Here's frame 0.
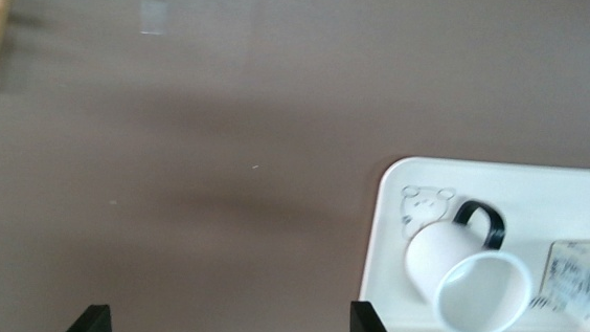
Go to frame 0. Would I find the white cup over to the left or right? Right.
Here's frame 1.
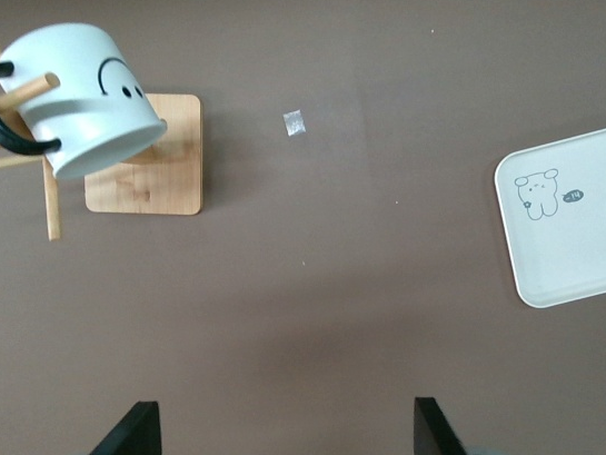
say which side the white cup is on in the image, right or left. Left.
